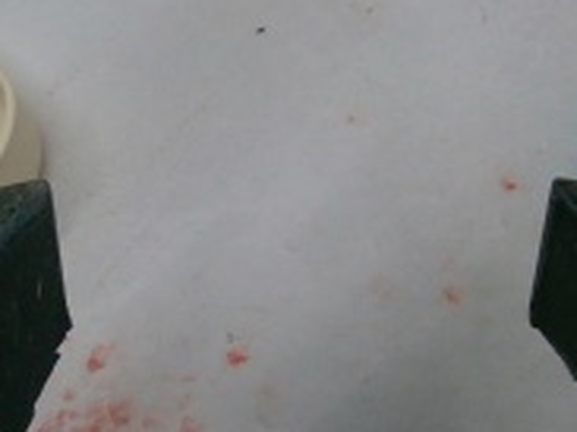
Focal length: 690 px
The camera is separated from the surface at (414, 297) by 140 mm.
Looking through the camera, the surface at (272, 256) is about 153 mm away.
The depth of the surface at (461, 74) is 169 mm.
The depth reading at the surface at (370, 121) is 168 mm.
